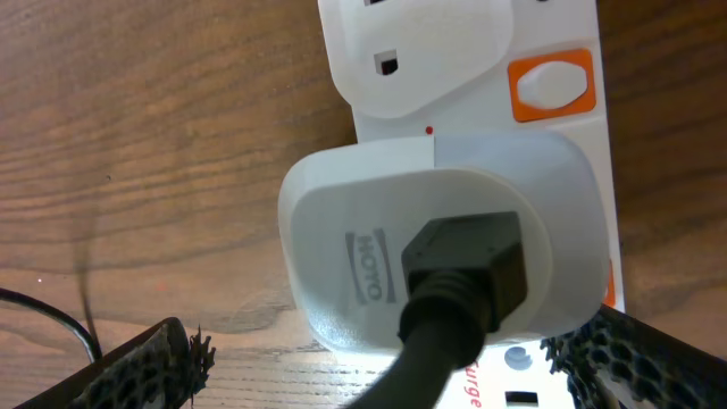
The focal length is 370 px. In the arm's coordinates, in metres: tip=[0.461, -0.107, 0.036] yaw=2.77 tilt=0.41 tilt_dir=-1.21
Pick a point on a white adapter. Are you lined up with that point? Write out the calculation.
White adapter: pixel (365, 192)
Where the gripper would land: (359, 337)
Error right in the image ≈ 0.005 m
Error up in the image ≈ 0.040 m
Image right, in the arm's axes = (cos(yaw), sin(yaw)) = (cos(2.77), sin(2.77)) = (-0.932, 0.363)
Image up, in the arm's axes = (-sin(yaw), cos(yaw)) = (-0.363, -0.932)
Move = error right × image right + error up × image up = 0.005 × (-0.932, 0.363) + 0.040 × (-0.363, -0.932) = (-0.019, -0.035) m
Goal = tip + move = (0.461, -0.107) + (-0.019, -0.035) = (0.442, -0.142) m
Distance to move = √((-0.019)² + (-0.035)²) = 0.040 m
Lined up (within 0.02 m)? 0.040 ≥ 0.02, so no
